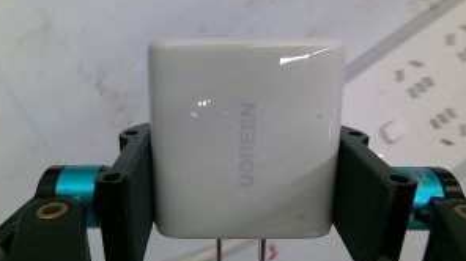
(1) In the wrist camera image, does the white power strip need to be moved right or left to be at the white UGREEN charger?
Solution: left
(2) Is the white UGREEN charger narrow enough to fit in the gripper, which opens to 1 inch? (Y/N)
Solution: N
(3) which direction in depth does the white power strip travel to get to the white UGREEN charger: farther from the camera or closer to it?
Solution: closer
